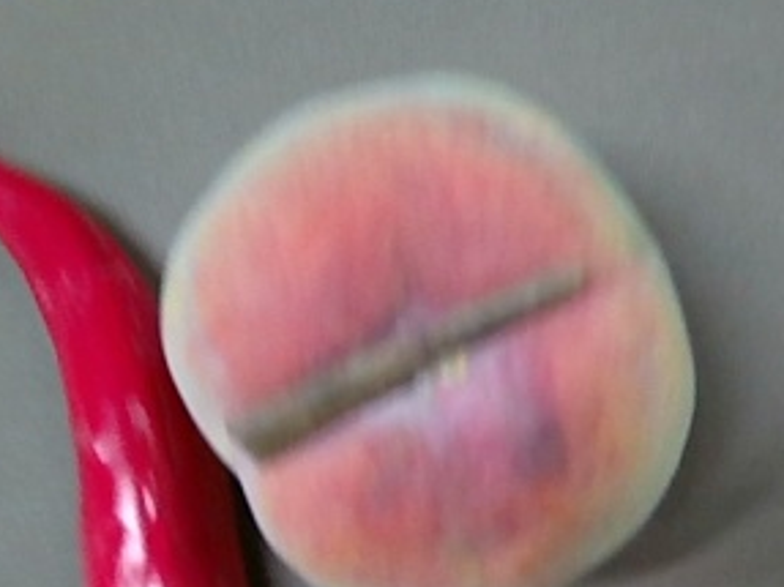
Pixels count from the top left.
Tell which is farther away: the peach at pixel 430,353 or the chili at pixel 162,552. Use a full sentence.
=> Between the peach at pixel 430,353 and the chili at pixel 162,552, the more distant from the lens is the chili.
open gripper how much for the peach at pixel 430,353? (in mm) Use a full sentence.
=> A gripper closing on the peach at pixel 430,353 needs an opening of about 70 mm.
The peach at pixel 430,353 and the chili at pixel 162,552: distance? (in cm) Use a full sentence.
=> A string stretched from the peach at pixel 430,353 to the chili at pixel 162,552 would measure 8.0 cm.
